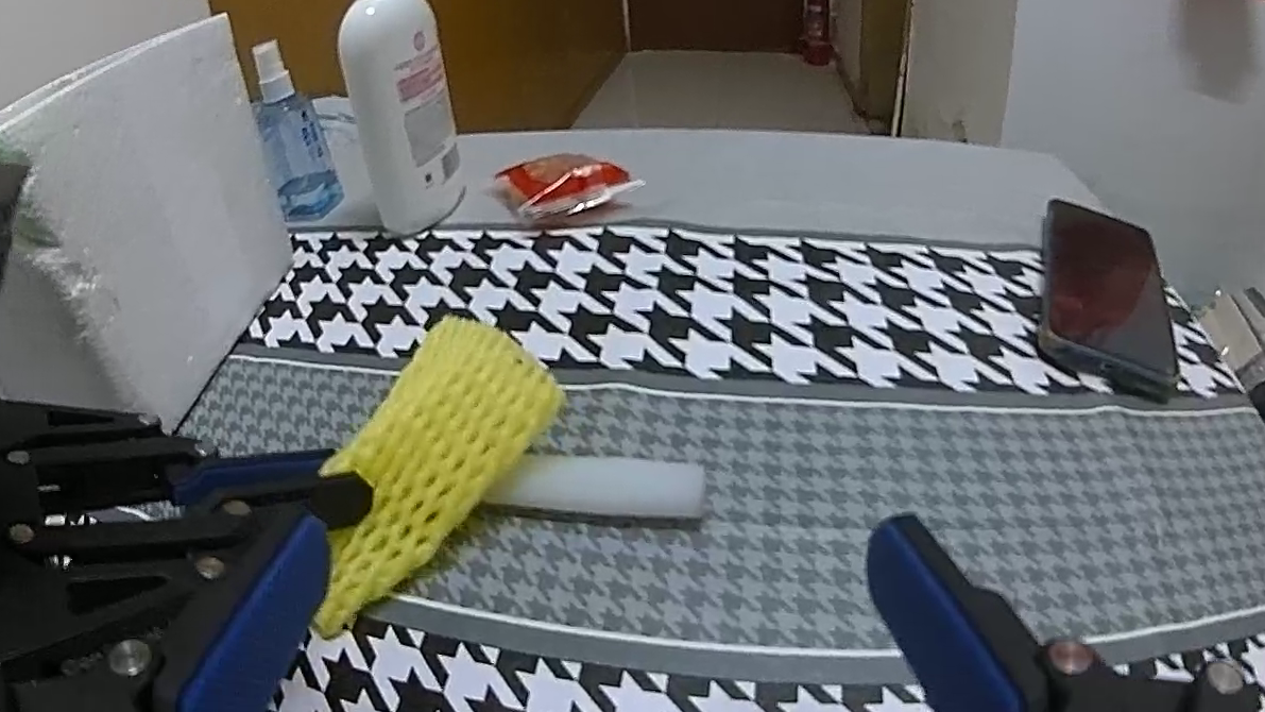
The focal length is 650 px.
Input: need width of the white foam bar
Options: 6.9cm | 2.0cm | 3.8cm
Output: 2.0cm
Input: What's the z-distance of the patterned tabletop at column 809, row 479 from the camera?
Options: 20.8cm | 10.8cm
Output: 20.8cm
Input: Let me know the depth of the white foam bar.
Options: 20.1cm | 31.0cm
Output: 20.1cm
Input: how long is the thing, the white foam bar
Options: 9.7cm | 6.5cm
Output: 6.5cm
